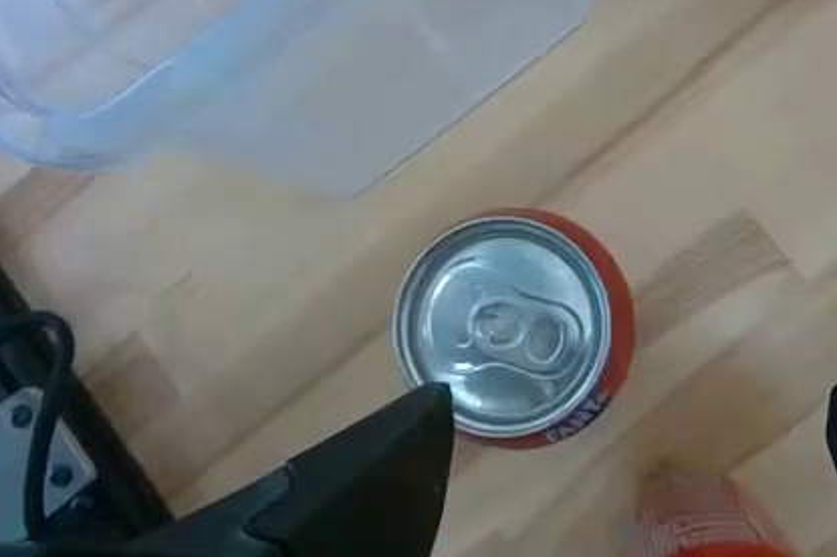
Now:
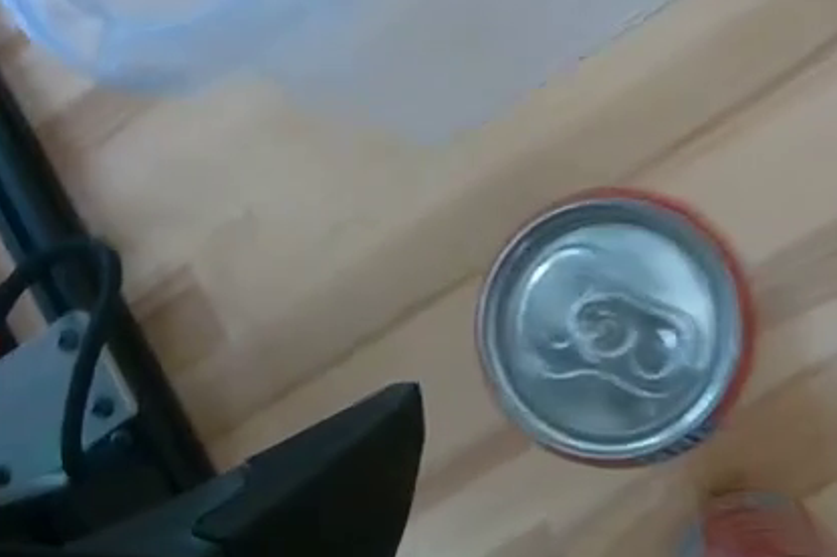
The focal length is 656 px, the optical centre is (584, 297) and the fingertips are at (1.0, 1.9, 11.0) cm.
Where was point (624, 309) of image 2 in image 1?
[513, 308]
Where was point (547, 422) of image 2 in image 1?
[461, 413]
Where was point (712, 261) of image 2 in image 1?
[579, 257]
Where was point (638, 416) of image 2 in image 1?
[537, 397]
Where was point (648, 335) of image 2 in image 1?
[536, 326]
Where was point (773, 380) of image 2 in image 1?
[691, 367]
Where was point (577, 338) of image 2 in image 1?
[477, 336]
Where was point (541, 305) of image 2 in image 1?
[444, 313]
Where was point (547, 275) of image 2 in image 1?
[447, 287]
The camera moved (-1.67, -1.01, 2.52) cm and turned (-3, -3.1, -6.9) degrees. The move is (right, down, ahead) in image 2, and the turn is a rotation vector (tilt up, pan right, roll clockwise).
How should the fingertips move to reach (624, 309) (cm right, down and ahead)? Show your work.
Same point in image 1: (513, 308)
Lens distortion: small
Corrected for the turn = (513, 308) rotated by (3, 3.1, 6.9) degrees = (550, 267)
Shift in x = 550 − 624 = -74 px
Pixels from centre = 550 − 584 = -34 px
Depth = (focal length × move right − pixels from centre × move ahead) ÷ shift = (656 × (-1.67) − (-34) × 2.52) ÷ (-74) = (-1095.52 − (-85.68)) ÷ (-74) = -1009.84 ÷ (-74) = 13.6 cm
Right of the camera = (x − centre x) × depth ÷ focal length = (624 − 584) × 13.6 ÷ 656 = 0.8 cm
Down from the camera = (y − centre y) × depth ÷ focal length = (309 − 297) × 13.6 ÷ 656 = 0.2 cm
Offset = (right, down, depth) − fingertips = (0.8, 0.2, 13.6) − (1.0, 1.9, 11.0) = (-0.2, -1.7, 2.6) cm
Is that point where the fingertips would close? no
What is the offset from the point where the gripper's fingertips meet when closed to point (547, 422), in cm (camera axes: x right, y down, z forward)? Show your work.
Same point in image 1: (461, 413)
Lens distortion: small
Corrected for the turn = (461, 413) rotated by (3, 3.1, 6.9) degrees = (487, 364)
Shift in x = 487 − 547 = -60 px
Pixels from centre = 487 − 584 = -97 px
Depth = (focal length × move right − pixels from centre × move ahead) ÷ shift = (656 × (-1.67) − (-97) × 2.52) ÷ (-60) = (-1095.52 − (-244.44)) ÷ (-60) = -851.08 ÷ (-60) = 14.2 cm
Right of the camera = (x − centre x) × depth ÷ focal length = (547 − 584) × 14.2 ÷ 656 = -0.8 cm
Down from the camera = (y − centre y) × depth ÷ focal length = (422 − 297) × 14.2 ÷ 656 = 2.7 cm
Offset = (right, down, depth) − fingertips = (-0.8, 2.7, 14.2) − (1.0, 1.9, 11.0) = (-1.8, 0.8, 3.2) cm
Is that point where the fingertips would close? no
